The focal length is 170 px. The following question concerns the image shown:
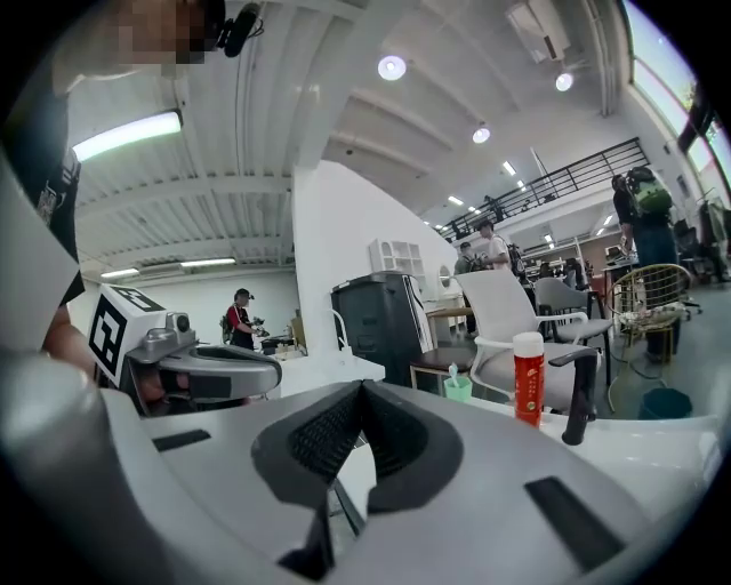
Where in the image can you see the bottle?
[527,376]

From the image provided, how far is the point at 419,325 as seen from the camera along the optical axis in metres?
1.346

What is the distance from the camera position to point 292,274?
4118 millimetres

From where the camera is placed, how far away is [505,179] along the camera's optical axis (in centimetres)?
389.4

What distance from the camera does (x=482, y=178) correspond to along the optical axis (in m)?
4.230

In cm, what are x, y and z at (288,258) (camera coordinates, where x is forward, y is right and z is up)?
(382.1, -182.3, 83.3)

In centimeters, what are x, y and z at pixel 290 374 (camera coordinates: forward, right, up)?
(93.9, -45.3, -48.3)

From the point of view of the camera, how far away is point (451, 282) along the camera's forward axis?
3741 millimetres

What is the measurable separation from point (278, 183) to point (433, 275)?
3157 mm

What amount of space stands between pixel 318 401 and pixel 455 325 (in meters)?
3.522

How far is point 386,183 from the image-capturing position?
523.2 cm

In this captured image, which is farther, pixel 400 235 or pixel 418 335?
pixel 400 235

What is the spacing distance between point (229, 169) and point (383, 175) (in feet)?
16.051

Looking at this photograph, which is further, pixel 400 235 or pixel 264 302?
pixel 264 302

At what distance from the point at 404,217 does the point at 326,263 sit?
251.9cm

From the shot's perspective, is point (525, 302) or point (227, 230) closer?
point (525, 302)

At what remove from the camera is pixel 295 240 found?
4.868ft

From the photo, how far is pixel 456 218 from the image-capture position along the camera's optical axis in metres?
5.862
